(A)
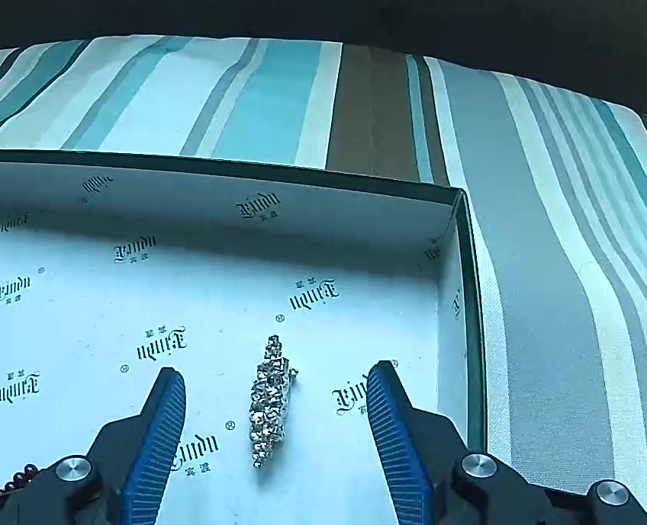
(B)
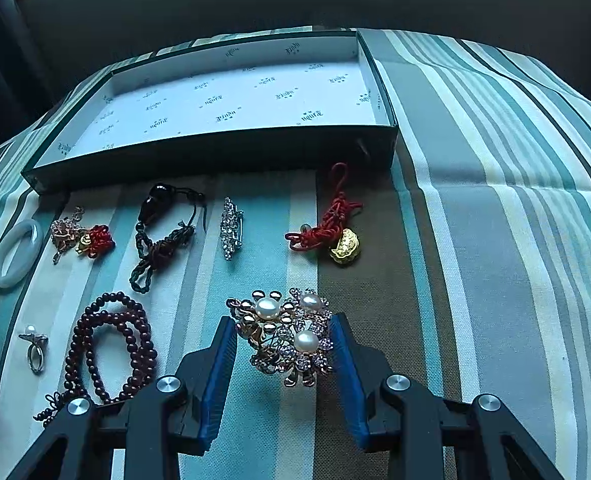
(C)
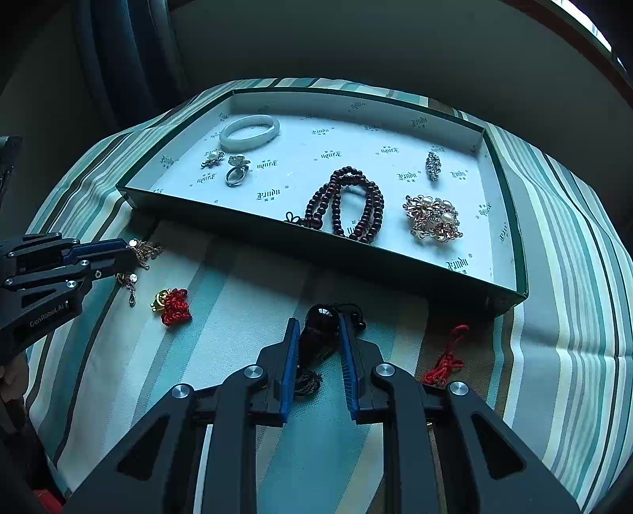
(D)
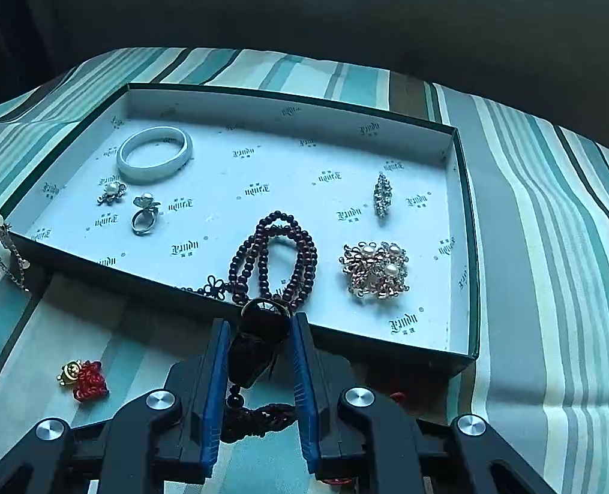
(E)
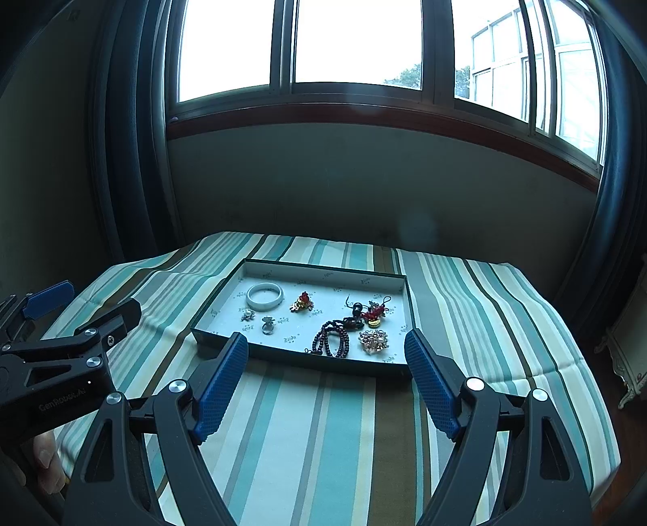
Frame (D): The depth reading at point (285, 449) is 16.6cm.
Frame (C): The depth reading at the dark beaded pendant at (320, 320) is 11.9cm.
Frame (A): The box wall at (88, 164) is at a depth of 17.4cm.
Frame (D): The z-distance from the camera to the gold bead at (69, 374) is 17.0cm.
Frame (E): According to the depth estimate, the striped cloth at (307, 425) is 24.9cm from the camera.
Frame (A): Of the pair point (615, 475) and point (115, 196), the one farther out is point (115, 196).
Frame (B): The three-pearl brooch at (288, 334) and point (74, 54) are 103.3cm apart.
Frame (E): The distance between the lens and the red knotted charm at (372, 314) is 39.6cm.
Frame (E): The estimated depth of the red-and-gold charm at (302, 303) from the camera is 41.9cm.
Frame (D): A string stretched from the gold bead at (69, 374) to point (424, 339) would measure 20.9cm.
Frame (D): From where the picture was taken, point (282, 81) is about 39.5cm away.
